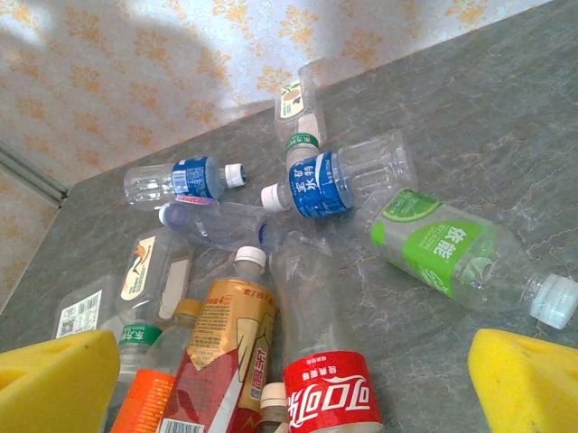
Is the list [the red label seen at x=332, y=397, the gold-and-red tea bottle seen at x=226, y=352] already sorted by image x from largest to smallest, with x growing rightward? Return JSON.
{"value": "yes"}
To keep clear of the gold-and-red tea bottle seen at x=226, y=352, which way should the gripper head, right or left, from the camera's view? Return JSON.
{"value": "right"}
